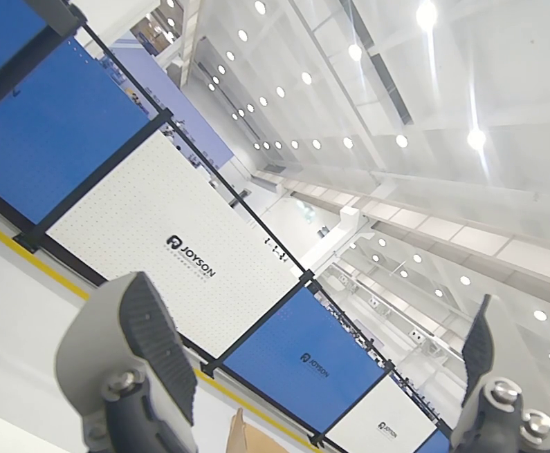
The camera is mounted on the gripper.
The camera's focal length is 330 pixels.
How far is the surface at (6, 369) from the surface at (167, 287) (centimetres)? 120.4 centimetres.
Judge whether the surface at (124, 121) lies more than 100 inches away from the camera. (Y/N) N.
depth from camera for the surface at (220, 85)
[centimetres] 1413.8 centimetres.
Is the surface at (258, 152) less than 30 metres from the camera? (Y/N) Y.
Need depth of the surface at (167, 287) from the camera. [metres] 2.483 metres.
